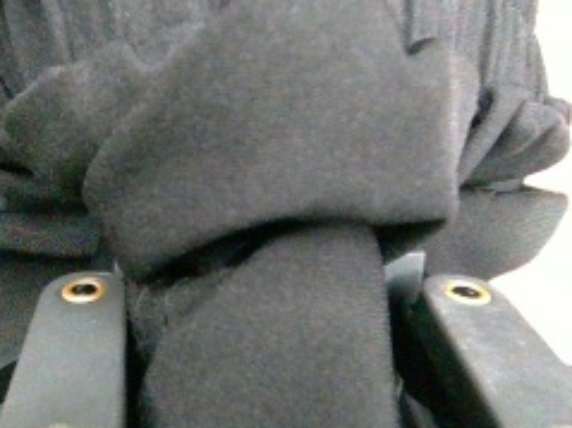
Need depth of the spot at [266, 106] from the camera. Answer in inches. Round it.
Around 3 inches
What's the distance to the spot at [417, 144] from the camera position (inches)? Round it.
Around 3 inches
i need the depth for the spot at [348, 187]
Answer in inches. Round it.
Around 3 inches
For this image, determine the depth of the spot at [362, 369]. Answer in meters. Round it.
Around 0.06 meters
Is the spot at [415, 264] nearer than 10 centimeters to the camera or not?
Yes
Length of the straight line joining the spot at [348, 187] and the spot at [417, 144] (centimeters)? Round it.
Around 1 centimeter
